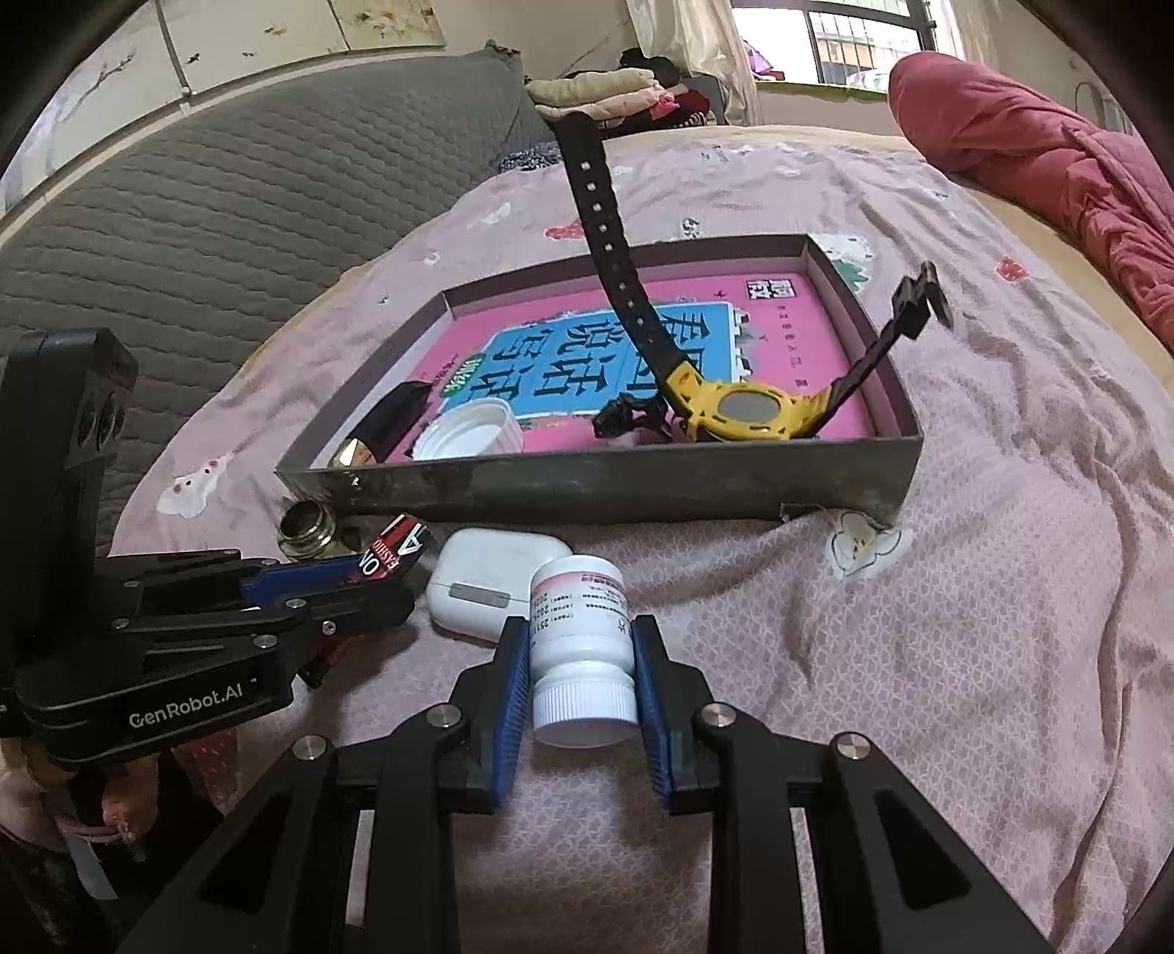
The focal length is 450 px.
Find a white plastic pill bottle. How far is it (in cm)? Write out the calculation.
Pixel: (580, 627)
Endpoints: (530, 654), (631, 648)
Apparent span = sqrt((631 - 530)^2 + (654 - 648)^2) = 101 px
Physical span ≈ 2.4 cm
Distance from the camera = focal length * physical span / apparent span = 450 * 2.4 / 101 = 10.7 cm
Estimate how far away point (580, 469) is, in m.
0.149
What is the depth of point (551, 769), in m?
0.119
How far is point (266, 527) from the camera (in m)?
0.235
